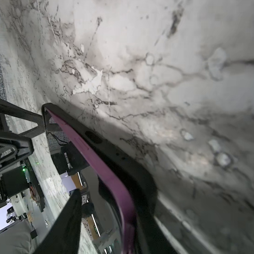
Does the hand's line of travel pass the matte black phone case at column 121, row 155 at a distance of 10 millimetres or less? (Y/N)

N

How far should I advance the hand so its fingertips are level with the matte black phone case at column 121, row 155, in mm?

12 millimetres

